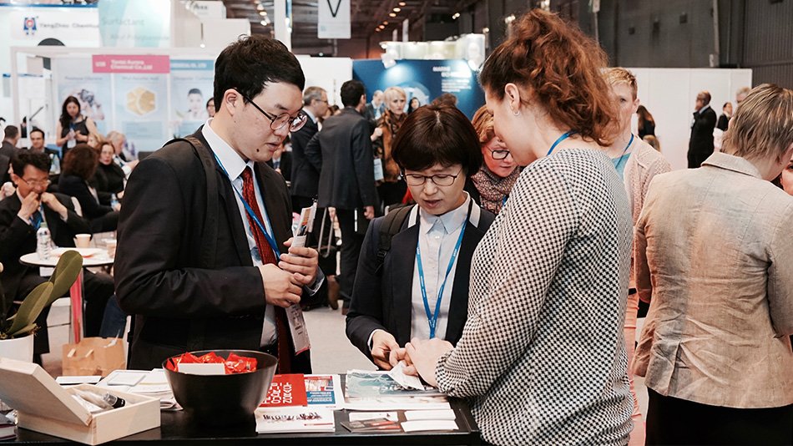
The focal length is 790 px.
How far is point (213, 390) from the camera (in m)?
1.391
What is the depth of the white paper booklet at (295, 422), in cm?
145.8
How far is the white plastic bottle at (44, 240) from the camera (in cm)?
462.1
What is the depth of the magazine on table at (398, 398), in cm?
160.1
